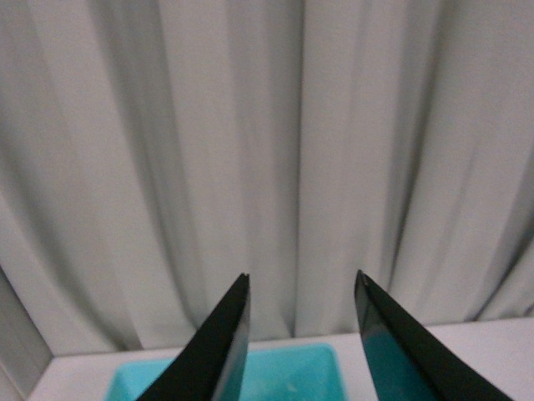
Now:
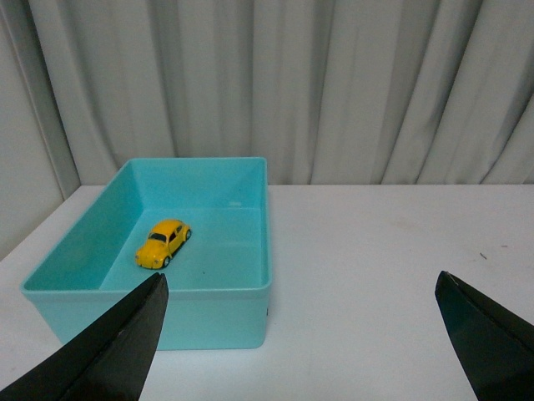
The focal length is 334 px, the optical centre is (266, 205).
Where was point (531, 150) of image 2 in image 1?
out of view
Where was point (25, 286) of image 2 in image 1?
out of view
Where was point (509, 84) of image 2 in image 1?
out of view
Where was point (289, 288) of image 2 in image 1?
out of view
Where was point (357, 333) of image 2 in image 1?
out of view
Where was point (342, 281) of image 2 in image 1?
out of view
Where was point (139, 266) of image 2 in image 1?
out of view
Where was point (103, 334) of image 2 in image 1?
on the gripper
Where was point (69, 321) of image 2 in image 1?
out of view
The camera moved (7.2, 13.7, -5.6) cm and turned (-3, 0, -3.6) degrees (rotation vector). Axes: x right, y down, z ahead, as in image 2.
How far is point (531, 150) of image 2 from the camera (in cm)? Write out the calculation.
Same point in image 1: out of view, so can't triangulate
Depth: about 64.5 cm
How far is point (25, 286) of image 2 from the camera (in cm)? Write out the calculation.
Same point in image 1: out of view, so can't triangulate
Depth: about 31.3 cm
